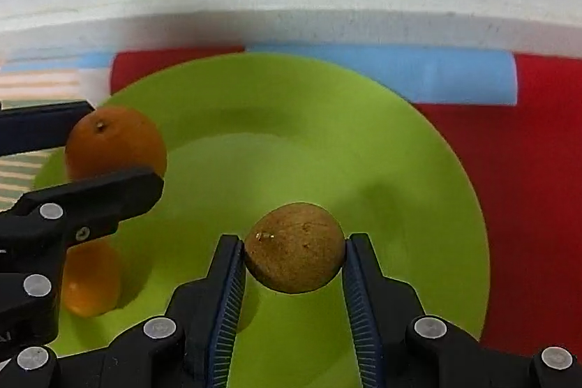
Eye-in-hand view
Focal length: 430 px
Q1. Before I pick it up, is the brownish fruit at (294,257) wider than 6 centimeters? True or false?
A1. False.

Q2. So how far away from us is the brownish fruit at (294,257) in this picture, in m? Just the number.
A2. 0.104

